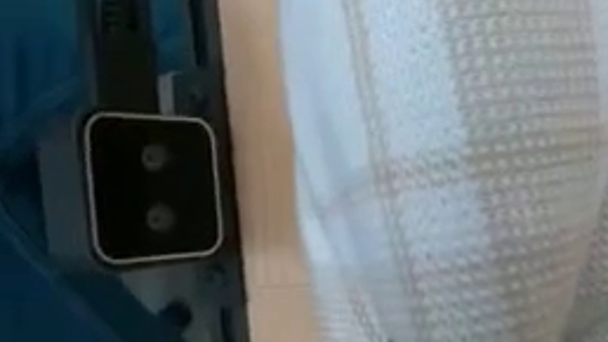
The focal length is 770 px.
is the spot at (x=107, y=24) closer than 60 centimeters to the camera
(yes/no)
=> yes
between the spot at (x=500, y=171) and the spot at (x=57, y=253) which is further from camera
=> spot at (x=57, y=253)
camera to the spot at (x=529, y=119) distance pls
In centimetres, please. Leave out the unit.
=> 8.6
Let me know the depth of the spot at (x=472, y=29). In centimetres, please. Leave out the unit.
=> 8.7
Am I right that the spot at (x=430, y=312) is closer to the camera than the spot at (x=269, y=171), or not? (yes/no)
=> yes
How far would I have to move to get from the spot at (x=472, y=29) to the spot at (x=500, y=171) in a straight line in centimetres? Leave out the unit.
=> 1.6
